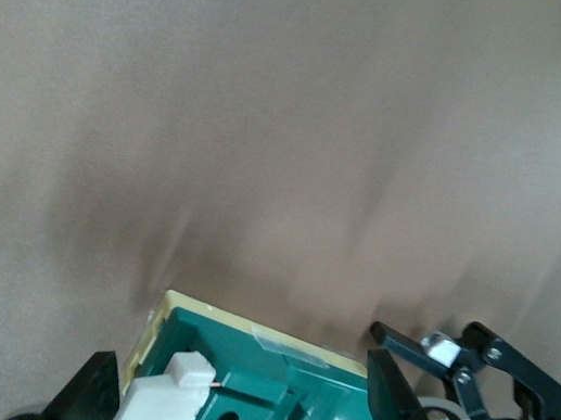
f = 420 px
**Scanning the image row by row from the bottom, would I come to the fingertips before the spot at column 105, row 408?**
no

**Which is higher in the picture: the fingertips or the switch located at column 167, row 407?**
the fingertips

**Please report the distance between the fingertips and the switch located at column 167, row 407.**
35 mm

